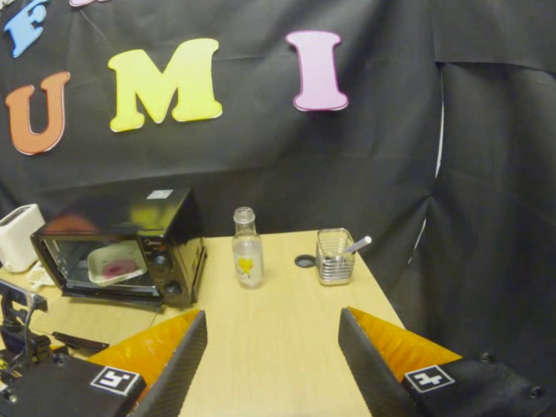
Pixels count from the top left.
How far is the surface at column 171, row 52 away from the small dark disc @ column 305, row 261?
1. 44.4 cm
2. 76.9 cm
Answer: 2
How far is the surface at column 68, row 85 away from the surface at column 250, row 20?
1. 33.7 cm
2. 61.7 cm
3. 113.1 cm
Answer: 2
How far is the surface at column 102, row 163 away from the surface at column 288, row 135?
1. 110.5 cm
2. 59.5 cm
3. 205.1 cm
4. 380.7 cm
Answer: 2
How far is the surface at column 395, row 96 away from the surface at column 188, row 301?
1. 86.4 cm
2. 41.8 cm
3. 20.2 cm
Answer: 1
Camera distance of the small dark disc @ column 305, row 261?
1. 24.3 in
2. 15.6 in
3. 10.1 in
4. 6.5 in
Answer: 1
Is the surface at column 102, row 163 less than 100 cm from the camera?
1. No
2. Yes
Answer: 2
